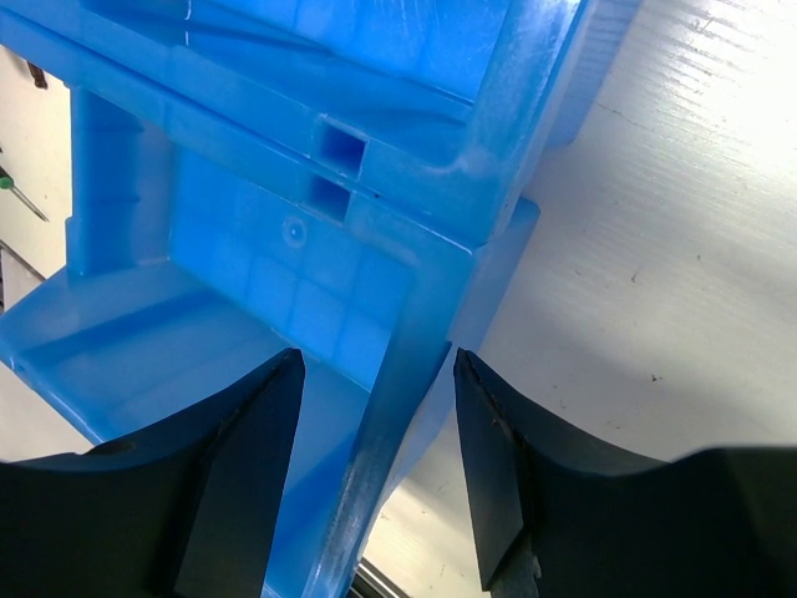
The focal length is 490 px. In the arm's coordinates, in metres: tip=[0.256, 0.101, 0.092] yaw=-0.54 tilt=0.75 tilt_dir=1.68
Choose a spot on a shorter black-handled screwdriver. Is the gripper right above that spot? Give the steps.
Shorter black-handled screwdriver: pixel (6, 183)
Spot straight below the gripper: (475, 295)
Error right in the image: about -0.402 m
Error up in the image: about 0.035 m
Image right, in the arm's axes = (cos(yaw), sin(yaw)) = (cos(-0.54), sin(-0.54)) = (0.858, -0.514)
Image up, in the arm's axes = (-sin(yaw), cos(yaw)) = (0.514, 0.858)
Move = error right * image right + error up * image up = -0.402 * (0.858, -0.514) + 0.035 * (0.514, 0.858) = (-0.327, 0.237) m
Goal = tip + move = (0.256, 0.101) + (-0.327, 0.237) = (-0.071, 0.338) m
Length of the move = sqrt((-0.327)^2 + 0.237^2) = 0.404 m
Lined up (within 0.02 m)? 0.404 >= 0.02, so no
